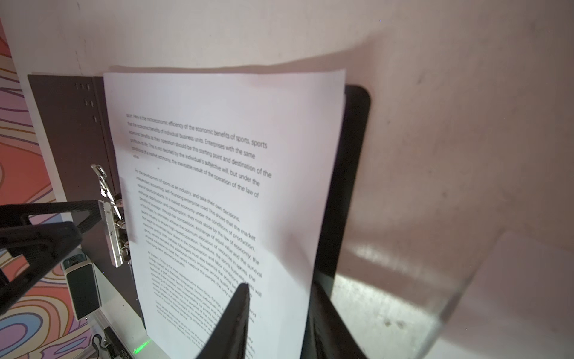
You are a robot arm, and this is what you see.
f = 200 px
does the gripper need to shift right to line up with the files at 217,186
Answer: No
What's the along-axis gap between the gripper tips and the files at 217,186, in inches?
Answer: About 2 in
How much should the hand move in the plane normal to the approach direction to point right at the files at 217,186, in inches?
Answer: Left 1 in, then up 1 in
